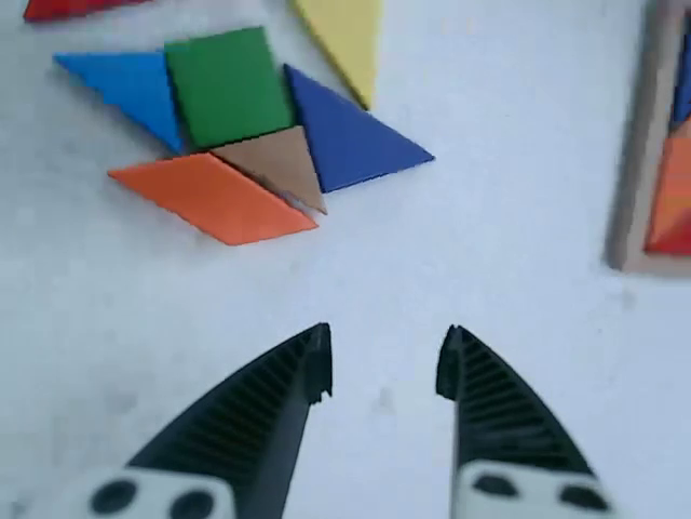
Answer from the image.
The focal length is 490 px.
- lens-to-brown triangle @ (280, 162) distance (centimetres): 17.4
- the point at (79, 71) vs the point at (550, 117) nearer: point at (79, 71)
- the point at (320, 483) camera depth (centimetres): 22.0
